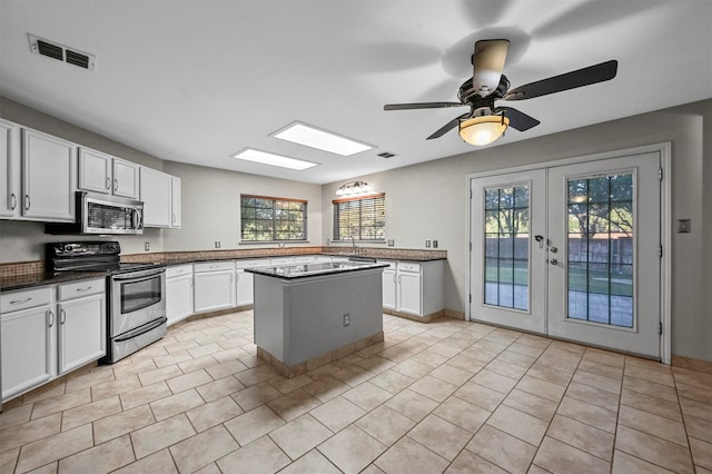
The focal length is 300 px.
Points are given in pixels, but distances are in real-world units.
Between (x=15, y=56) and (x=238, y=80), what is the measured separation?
142 cm

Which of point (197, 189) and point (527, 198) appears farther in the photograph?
point (197, 189)

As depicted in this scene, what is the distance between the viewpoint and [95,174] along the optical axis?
3115 millimetres

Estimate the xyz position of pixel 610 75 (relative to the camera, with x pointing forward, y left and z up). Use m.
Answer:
(1.58, -1.36, 0.86)

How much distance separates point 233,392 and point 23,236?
2484 millimetres

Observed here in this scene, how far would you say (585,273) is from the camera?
3344mm

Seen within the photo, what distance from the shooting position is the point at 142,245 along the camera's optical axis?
4125 millimetres

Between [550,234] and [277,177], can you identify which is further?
[277,177]

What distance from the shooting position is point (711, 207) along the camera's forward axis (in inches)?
105

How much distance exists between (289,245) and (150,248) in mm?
2524

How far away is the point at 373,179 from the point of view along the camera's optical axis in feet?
18.5

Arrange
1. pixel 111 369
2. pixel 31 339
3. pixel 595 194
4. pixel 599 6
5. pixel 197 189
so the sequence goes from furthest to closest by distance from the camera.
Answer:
pixel 197 189
pixel 595 194
pixel 111 369
pixel 31 339
pixel 599 6

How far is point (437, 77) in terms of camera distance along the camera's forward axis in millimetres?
2248

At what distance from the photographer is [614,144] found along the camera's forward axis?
3.15 meters

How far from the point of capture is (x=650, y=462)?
1.64 meters

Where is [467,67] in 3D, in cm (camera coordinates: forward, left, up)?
(212, -80, 122)

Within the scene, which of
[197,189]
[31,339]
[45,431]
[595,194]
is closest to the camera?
[45,431]

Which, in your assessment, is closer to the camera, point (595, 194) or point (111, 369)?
point (111, 369)

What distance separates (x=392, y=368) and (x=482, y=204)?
103 inches

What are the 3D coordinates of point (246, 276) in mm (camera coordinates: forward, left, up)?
(4926, 1829, -659)

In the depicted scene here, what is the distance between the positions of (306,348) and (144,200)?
2.93 m

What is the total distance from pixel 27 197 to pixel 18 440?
73.9 inches

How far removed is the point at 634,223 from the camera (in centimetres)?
304
